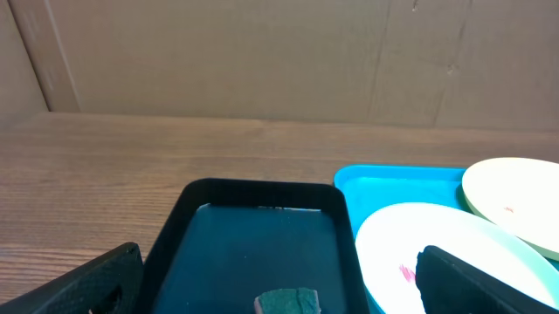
(1) Lateral alignment with the black tray near (255, 238): which direction should the gripper move?
Solution: Left
(2) With the green sponge as the reference, is the black tray near (255, 238) down or up on screen?
Solution: Up
